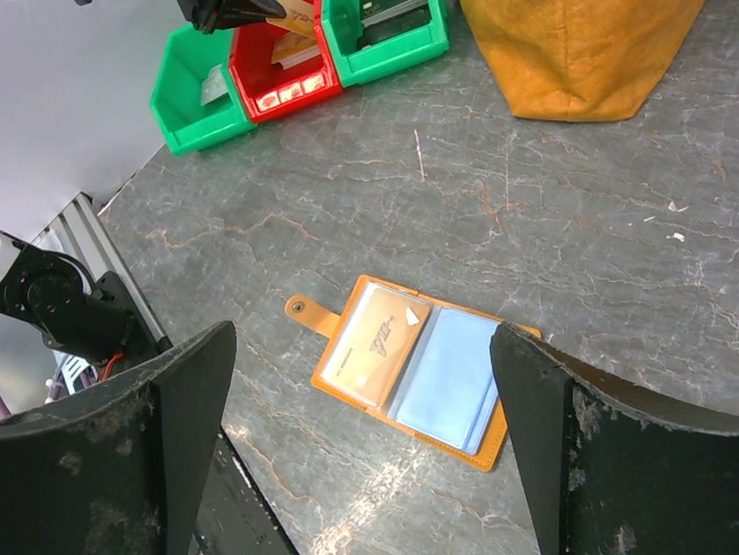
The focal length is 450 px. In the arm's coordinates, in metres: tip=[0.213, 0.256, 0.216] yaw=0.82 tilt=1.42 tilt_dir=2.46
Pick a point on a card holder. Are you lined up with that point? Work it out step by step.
Card holder: pixel (478, 444)
Going straight down, the gripper lands at: (475, 436)
Offset right in the picture ≈ 0.002 m
Offset up in the picture ≈ -0.005 m
Picture right, in the arm's axes = (cos(yaw), sin(yaw)) = (cos(0.82), sin(0.82)) = (0.682, 0.731)
Picture up, in the arm's axes = (-sin(yaw), cos(yaw)) = (-0.731, 0.682)
Move = offset right × picture right + offset up × picture up = 0.002 × (0.682, 0.731) + (-0.005) × (-0.731, 0.682) = (0.005, -0.002) m
Goal = tip + move = (0.213, 0.256) + (0.005, -0.002) = (0.218, 0.254) m
Length of the move = √(0.005² + (-0.002)²) = 0.005 m
Lined up (within 0.02 m)? 0.005 < 0.02, so yes
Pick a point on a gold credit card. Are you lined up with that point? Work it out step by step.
Gold credit card: pixel (378, 338)
Going straight down, the gripper lands at: (475, 436)
Offset right in the picture ≈ -0.067 m
Offset up in the picture ≈ 0.082 m
Picture right, in the arm's axes = (cos(yaw), sin(yaw)) = (cos(0.82), sin(0.82)) = (0.682, 0.731)
Picture up, in the arm's axes = (-sin(yaw), cos(yaw)) = (-0.731, 0.682)
Move = offset right × picture right + offset up × picture up = -0.067 × (0.682, 0.731) + 0.082 × (-0.731, 0.682) = (-0.106, 0.007) m
Goal = tip + move = (0.213, 0.256) + (-0.106, 0.007) = (0.107, 0.263) m
Length of the move = √((-0.106)² + 0.007²) = 0.106 m
Lined up (within 0.02 m)? 0.106 ≥ 0.02, so no
